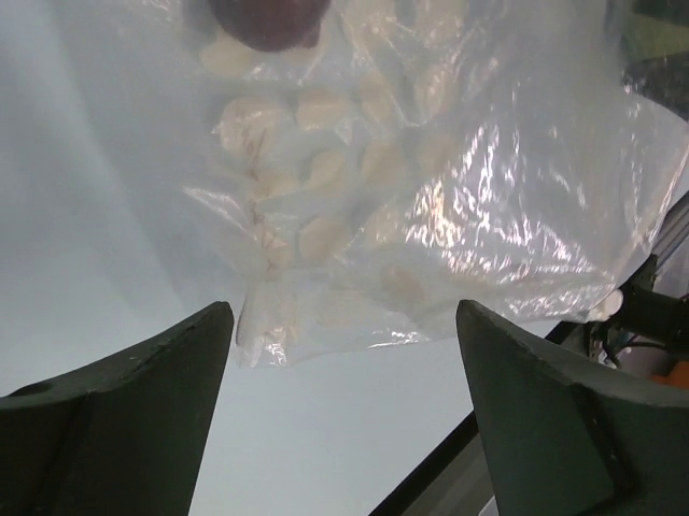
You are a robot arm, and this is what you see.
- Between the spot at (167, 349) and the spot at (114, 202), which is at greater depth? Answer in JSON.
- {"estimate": "spot at (114, 202)"}
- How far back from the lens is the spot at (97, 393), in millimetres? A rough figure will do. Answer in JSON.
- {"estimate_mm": 70}
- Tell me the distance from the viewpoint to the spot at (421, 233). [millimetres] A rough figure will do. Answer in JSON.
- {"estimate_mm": 278}
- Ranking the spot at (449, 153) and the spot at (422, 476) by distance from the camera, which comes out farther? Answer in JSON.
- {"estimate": "spot at (422, 476)"}
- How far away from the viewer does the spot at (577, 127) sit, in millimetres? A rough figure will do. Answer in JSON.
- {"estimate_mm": 371}
